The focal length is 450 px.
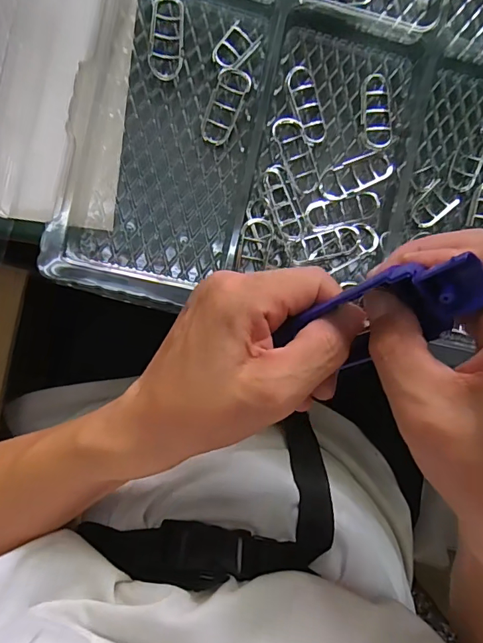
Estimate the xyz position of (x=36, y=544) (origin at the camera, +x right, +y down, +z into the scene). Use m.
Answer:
(-0.127, 0.138, 0.279)

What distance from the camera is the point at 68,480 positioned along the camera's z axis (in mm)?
246

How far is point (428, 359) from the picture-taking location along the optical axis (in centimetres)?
19.2

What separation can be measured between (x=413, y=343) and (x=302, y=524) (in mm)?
175

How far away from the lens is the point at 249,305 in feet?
0.68

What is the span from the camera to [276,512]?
0.31m

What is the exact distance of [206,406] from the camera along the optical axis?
20.6 cm

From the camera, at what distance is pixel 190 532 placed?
0.939 ft

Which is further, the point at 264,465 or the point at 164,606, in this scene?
the point at 264,465

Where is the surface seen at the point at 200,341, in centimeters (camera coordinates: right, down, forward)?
(-1.9, 0.9, 21.2)

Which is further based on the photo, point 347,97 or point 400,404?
point 347,97

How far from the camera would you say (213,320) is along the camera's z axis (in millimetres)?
210

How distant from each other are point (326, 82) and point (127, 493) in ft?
1.05

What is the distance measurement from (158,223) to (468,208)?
22.5 cm

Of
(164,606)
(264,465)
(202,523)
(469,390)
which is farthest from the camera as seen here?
(264,465)

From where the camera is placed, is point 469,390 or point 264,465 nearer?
point 469,390

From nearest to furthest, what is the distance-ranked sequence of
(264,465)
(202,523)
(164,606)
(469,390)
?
1. (469,390)
2. (164,606)
3. (202,523)
4. (264,465)

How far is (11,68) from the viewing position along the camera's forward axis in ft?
0.95

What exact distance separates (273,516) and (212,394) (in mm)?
144

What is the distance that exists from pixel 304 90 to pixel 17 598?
368 millimetres

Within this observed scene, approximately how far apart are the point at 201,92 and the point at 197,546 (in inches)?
11.80

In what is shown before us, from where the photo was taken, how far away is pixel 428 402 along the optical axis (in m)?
0.18

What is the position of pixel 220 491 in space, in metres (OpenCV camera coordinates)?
(-0.014, 0.117, 0.309)
